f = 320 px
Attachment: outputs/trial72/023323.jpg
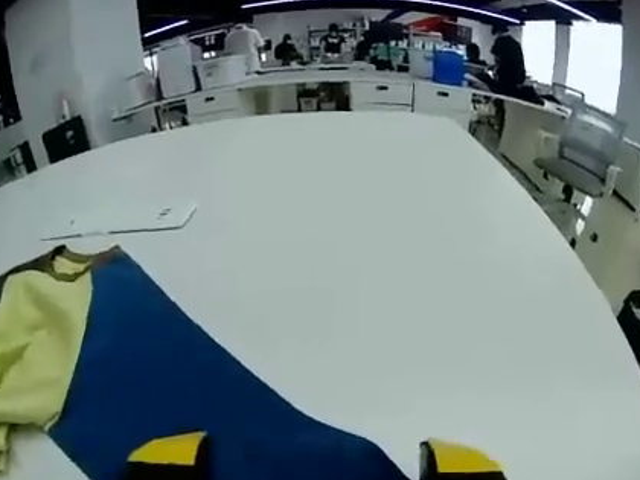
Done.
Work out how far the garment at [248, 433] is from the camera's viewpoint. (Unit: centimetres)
14.6

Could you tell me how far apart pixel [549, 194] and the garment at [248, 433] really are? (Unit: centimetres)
259.6

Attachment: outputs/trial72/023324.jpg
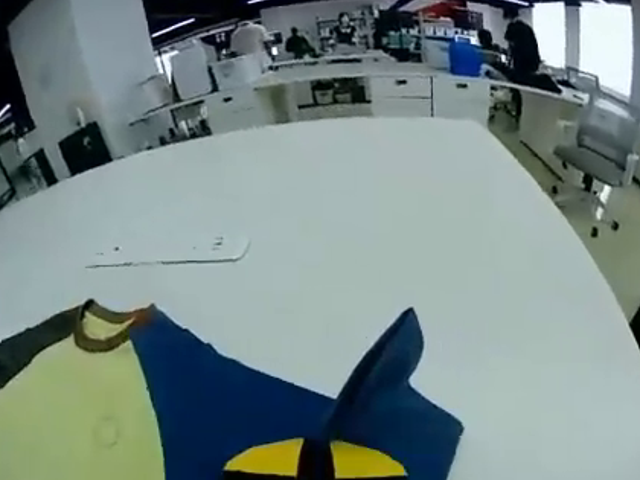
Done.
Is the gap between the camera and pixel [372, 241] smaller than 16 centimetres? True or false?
False

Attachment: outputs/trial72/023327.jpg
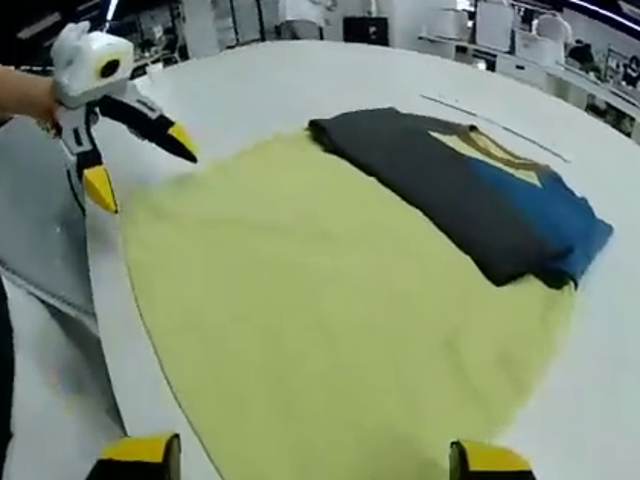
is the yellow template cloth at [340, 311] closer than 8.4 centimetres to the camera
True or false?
False

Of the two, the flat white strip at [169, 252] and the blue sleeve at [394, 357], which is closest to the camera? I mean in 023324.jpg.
blue sleeve

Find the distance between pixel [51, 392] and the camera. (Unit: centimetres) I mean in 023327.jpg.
13.0

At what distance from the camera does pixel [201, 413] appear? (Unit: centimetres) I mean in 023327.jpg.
14.0

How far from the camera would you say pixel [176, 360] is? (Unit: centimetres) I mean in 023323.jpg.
19.0

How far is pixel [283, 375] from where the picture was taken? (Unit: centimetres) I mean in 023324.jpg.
24.2

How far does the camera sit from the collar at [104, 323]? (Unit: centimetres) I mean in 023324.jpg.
30.7

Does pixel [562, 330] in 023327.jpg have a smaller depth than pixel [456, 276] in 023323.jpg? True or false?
True

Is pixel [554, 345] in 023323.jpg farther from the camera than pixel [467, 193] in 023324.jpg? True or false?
False

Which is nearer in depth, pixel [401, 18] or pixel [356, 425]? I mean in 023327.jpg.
pixel [356, 425]

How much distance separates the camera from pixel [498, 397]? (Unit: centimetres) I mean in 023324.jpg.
19.7

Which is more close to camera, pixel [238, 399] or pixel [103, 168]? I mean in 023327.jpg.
pixel [238, 399]

